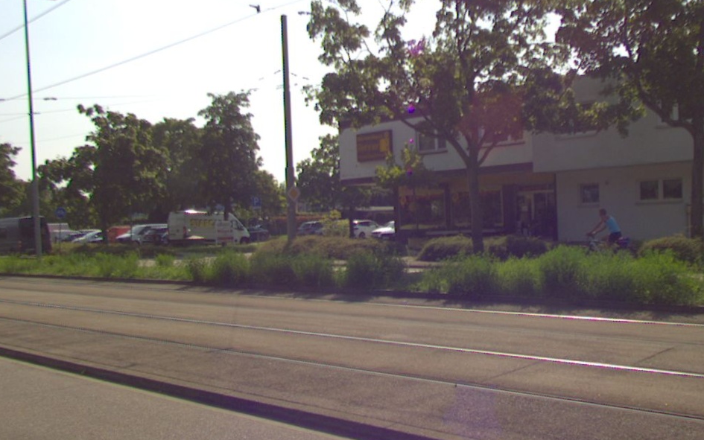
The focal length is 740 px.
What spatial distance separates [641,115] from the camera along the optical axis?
85.6 feet

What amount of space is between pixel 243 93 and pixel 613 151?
25200 mm

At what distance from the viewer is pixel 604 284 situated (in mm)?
11495

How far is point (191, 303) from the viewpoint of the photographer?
15493 mm

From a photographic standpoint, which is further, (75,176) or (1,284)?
(75,176)

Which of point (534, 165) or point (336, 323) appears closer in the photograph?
point (336, 323)

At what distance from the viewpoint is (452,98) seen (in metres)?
24.2

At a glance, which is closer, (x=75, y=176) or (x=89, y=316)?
(x=89, y=316)

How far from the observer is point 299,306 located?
45.6 feet

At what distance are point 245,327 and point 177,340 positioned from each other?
1250 millimetres

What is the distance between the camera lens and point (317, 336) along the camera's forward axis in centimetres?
1009

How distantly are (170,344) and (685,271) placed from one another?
7.58 metres

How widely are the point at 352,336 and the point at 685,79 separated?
1501 cm

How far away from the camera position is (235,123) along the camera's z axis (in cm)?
4803

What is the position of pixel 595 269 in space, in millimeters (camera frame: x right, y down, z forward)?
(3898, 777, 11637)

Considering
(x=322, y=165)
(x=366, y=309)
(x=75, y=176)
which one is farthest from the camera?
(x=322, y=165)

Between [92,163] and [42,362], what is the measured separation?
42.4 meters

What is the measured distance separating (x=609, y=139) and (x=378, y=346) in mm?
23046

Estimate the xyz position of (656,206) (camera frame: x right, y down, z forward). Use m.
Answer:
(12.54, -0.53, 29.84)

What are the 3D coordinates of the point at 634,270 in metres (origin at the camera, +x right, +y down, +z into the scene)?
(4.45, 0.77, 11.42)

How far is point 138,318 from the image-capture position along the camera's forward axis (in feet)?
44.0

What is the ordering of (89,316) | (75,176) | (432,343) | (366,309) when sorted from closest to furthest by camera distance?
(432,343) < (366,309) < (89,316) < (75,176)

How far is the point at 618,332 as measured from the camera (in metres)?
9.17
